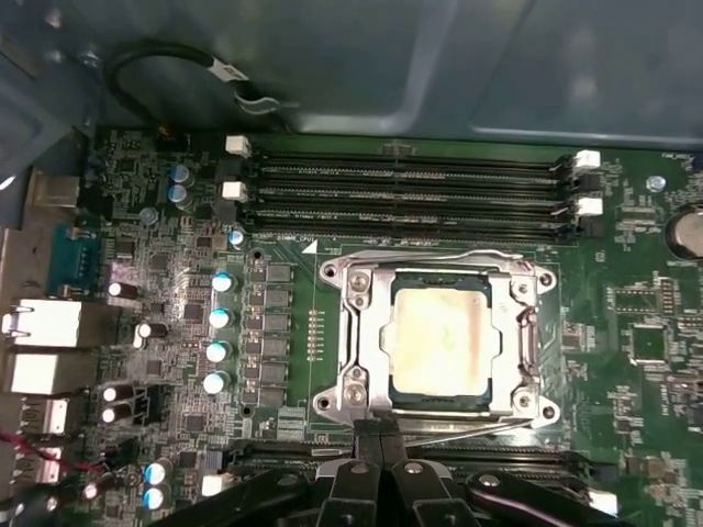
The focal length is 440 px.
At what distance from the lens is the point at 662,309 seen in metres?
0.19

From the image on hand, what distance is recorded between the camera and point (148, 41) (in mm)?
140

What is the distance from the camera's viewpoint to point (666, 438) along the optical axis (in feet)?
0.59

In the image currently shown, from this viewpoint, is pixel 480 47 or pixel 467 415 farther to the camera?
pixel 467 415

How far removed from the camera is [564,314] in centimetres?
18.8

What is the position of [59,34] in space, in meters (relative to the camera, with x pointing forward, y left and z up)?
(0.133, 0.089, 0.072)

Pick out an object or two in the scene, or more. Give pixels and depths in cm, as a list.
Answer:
- green motherboard [648,298]: 18.9 cm
- thin silvery lever [467,434]: 17.8 cm
- cpu cover [372,331]: 17.9 cm

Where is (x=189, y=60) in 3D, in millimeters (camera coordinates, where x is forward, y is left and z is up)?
(150, 55, 72)

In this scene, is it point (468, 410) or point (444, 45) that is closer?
point (444, 45)

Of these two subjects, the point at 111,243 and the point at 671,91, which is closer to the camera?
the point at 671,91

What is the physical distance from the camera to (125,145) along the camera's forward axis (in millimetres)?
197

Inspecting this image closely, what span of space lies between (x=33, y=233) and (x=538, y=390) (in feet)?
0.69

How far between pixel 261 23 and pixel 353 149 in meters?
0.07

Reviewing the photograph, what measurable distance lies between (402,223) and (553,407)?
0.328 ft

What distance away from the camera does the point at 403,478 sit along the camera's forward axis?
0.352 ft

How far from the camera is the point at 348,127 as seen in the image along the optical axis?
19.8 centimetres

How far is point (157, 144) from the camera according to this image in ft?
0.65

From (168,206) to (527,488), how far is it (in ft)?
0.56
